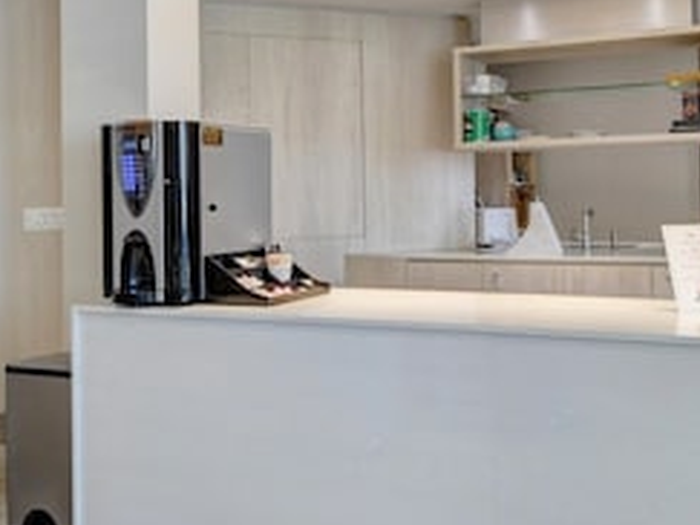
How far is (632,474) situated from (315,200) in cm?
343

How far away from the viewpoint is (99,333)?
295 centimetres

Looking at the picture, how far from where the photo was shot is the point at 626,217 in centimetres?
544

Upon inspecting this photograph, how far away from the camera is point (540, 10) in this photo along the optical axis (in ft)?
15.1

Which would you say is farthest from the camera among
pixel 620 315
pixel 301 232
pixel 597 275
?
pixel 301 232

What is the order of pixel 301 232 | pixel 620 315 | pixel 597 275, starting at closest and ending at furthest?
pixel 620 315 < pixel 597 275 < pixel 301 232

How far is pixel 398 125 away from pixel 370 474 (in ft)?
10.7

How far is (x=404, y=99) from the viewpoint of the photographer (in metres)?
5.36

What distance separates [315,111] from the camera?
5.23m

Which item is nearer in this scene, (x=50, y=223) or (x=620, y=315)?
(x=620, y=315)

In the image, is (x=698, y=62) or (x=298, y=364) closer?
(x=298, y=364)

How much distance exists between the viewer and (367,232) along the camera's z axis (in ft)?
17.5

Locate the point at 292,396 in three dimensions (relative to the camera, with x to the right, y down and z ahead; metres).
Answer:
(-0.15, 0.38, 2.57)

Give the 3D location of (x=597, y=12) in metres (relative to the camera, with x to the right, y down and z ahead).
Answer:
(1.36, -1.37, 4.40)

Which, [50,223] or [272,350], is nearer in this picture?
[272,350]

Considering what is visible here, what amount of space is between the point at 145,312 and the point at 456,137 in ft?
8.45

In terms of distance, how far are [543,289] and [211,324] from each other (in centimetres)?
227

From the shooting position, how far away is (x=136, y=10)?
3149 millimetres

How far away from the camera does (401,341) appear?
238 cm

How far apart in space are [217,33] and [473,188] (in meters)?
1.90

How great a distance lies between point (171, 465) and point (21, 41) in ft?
8.63

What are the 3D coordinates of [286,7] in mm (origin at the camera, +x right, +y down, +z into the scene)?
(-368, -1556, 5097)

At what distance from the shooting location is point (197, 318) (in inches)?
108
